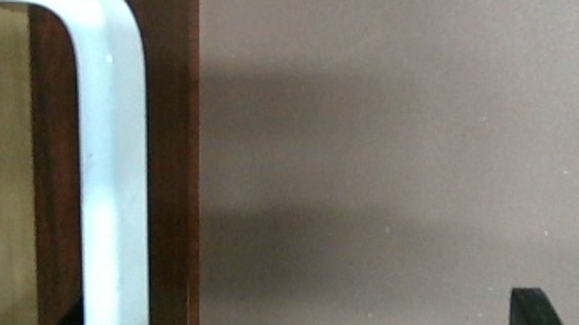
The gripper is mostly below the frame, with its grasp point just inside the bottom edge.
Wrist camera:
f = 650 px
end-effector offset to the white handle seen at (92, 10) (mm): left by 38 / up by 78 / back by 40
